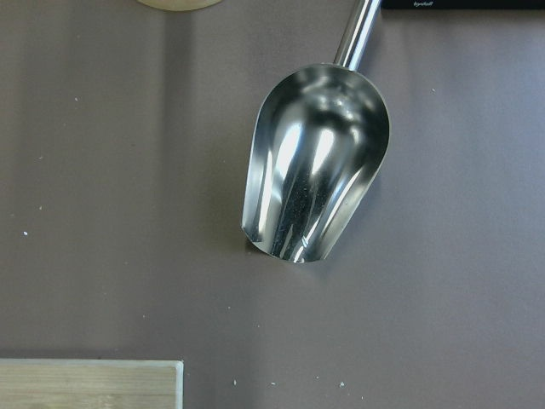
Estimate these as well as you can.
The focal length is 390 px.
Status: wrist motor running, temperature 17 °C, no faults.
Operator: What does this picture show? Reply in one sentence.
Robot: A shiny metal scoop lies on a dark greyish-brown surface, with parts of a wooden item, a round tan object and a black object at the edges.
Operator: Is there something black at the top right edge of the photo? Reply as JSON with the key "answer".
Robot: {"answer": "yes"}
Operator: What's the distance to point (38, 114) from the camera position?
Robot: 0.338 m
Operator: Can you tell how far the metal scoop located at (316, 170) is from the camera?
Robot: 0.303 m
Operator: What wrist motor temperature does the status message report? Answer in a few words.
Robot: 17 °C
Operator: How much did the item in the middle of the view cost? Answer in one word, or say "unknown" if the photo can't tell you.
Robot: Unknown
